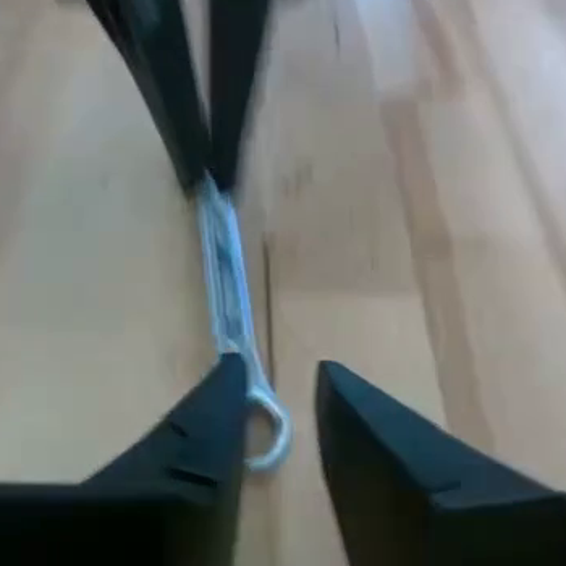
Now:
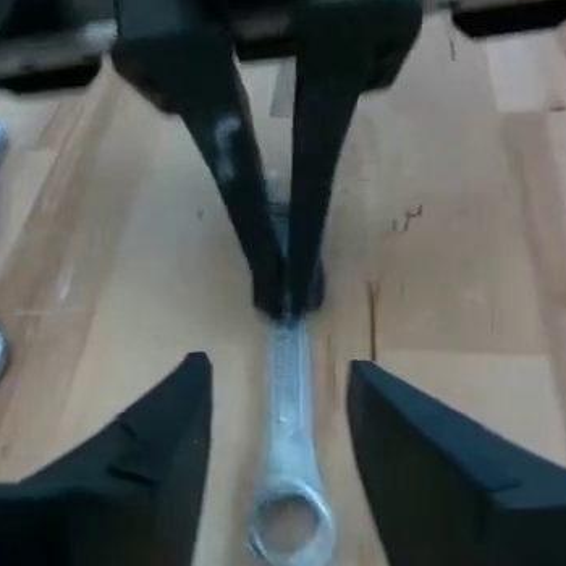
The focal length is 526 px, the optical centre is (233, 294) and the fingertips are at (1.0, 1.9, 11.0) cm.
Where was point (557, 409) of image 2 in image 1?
[427, 343]
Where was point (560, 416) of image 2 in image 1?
[430, 348]
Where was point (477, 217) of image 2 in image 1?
[360, 182]
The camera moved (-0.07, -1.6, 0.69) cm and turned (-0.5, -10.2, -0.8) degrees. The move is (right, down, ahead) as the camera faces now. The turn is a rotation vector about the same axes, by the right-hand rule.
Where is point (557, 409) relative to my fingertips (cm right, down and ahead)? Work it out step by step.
In image 1: (427, 343)
Lens distortion: small
Corrected for the turn = (427, 343) rotated by (0.5, 10.2, 0.8) degrees = (541, 346)
Shift in y = 346 − 409 = -63 px
Pixels from centre = 346 − 294 = 52 px
Depth = (focal length × move down − pixels from centre × move ahead) ÷ shift = (526 × (-1.6) − 52 × 0.69) ÷ (-63) = (-841.6 − 35.88) ÷ (-63) = -877.48 ÷ (-63) = 13.9 cm
Right of the camera ≈ 8.7 cm
Down from the camera ≈ 3.1 cm
From the fingertips = (right, down, depth) − fingertips = (8.7, 3.1, 13.9) − (1.0, 1.9, 11.0) = (7.7, 1.2, 2.9) cm
Is that point where the fingertips would close? no
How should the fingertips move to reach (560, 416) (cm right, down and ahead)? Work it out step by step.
In image 1: (430, 348)
Lens distortion: small
Corrected for the turn = (430, 348) rotated by (0.5, 10.2, 0.8) degrees = (545, 352)
Shift in y = 352 − 416 = -64 px
Pixels from centre = 352 − 294 = 58 px
Depth = (focal length × move down − pixels from centre × move ahead) ÷ shift = (526 × (-1.6) − 58 × 0.69) ÷ (-64) = (-841.6 − 40.02) ÷ (-64) = -881.62 ÷ (-64) = 13.8 cm
Right of the camera = (x − centre x) × depth ÷ focal length = (560 − 233) × 13.8 ÷ 526 = 8.6 cm
Down from the camera = (y − centre y) × depth ÷ focal length = (416 − 294) × 13.8 ÷ 526 = 3.2 cm
From the fingertips = (right, down, depth) − fingertips = (8.6, 3.2, 13.8) − (1.0, 1.9, 11.0) = (7.6, 1.3, 2.8) cm
Is that point where the fingertips would close? no
